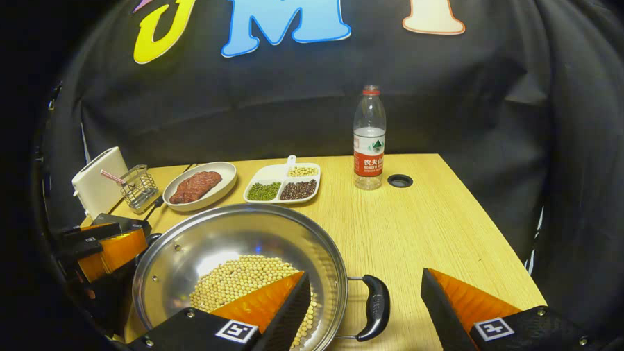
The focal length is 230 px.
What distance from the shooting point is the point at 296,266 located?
0.860ft

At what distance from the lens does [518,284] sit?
0.159 meters

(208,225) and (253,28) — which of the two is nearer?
(208,225)

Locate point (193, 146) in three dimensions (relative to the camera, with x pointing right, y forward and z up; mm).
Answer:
(-411, 678, 114)

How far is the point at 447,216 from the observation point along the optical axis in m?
0.324

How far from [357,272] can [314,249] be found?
0.074m

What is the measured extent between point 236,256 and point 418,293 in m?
0.254

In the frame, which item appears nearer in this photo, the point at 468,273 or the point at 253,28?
the point at 468,273

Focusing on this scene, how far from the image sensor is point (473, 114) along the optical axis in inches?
17.93

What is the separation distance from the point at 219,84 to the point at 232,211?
44.9cm

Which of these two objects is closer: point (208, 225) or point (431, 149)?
point (208, 225)

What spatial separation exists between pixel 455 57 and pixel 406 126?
25.6 cm

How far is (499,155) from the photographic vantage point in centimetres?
44.9

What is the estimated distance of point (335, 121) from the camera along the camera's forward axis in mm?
567

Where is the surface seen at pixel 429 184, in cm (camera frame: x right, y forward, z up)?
(24.7, 42.1, -2.0)

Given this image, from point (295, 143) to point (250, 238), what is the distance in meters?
0.373

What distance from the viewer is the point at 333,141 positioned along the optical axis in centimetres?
59.9

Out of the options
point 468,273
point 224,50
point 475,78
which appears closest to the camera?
point 468,273

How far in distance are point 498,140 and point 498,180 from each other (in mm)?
134

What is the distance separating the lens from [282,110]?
57.6 cm

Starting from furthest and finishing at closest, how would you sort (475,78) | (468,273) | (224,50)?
(224,50) → (475,78) → (468,273)

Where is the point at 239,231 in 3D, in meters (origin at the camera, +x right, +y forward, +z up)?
(-0.114, 0.318, -0.093)

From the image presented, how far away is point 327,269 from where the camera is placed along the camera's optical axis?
220 mm
